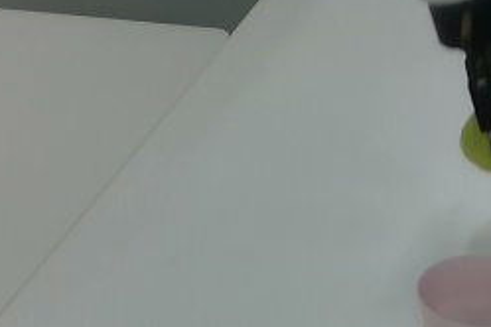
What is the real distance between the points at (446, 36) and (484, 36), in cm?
3.6
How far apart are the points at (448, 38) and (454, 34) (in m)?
0.010
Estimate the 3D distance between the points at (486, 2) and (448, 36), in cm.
4.9
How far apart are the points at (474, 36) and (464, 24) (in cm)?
1.5
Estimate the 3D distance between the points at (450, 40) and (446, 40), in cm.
0.5
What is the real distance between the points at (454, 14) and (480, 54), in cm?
4.8
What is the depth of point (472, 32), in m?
1.123
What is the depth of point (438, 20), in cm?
113.6
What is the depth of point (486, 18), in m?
1.116
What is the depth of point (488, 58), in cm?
113.9
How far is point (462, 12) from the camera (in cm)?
111.5
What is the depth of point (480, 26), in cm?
112.0
